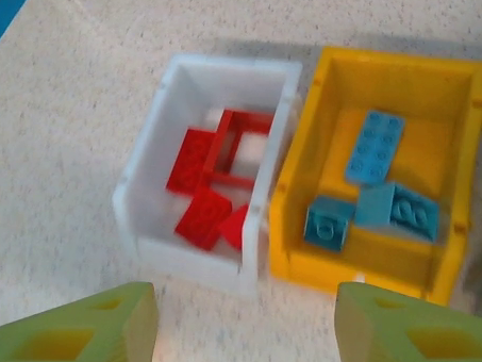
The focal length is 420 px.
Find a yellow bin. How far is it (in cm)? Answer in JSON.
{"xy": [376, 263], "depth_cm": 32.1}
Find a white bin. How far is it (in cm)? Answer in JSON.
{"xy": [136, 208], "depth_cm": 34.0}
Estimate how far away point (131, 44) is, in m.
0.510
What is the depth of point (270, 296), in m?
0.335
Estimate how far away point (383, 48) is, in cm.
40.7
